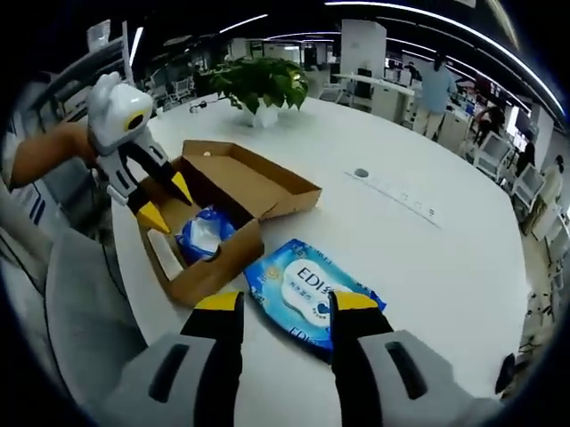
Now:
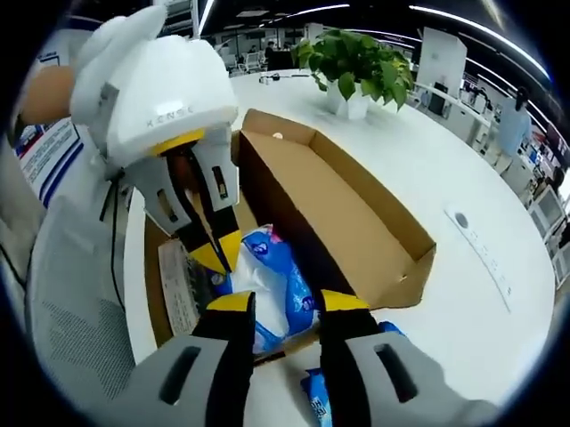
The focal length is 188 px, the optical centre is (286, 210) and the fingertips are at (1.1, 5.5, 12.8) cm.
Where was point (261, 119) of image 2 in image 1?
[193, 145]
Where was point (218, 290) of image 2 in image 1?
[183, 247]
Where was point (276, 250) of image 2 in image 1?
[216, 215]
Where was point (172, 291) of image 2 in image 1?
[163, 254]
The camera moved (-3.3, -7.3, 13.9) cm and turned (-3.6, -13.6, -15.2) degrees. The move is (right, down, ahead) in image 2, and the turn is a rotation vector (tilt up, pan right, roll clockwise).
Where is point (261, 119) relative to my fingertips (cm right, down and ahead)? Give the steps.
Same point in image 1: (193, 145)
Lens distortion: too large to triangulate
Estimated depth: about 28.5 cm
Right of the camera: about -4.1 cm
Down from the camera: about -15.1 cm
From the fingertips = (right, down, depth) - fingertips = (-4.1, -15.1, 28.5) - (1.1, 5.5, 12.8) = (-5.2, -20.6, 15.7) cm
Between the fingers? no
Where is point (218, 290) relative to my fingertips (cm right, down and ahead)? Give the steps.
Same point in image 1: (183, 247)
Lens distortion: too large to triangulate
Estimated depth: about 15.9 cm
Right of the camera: about -6.4 cm
Down from the camera: about 7.6 cm
From the fingertips = (right, down, depth) - fingertips = (-6.4, 7.6, 15.9) - (1.1, 5.5, 12.8) = (-7.5, 2.1, 3.1) cm
Between the fingers? no
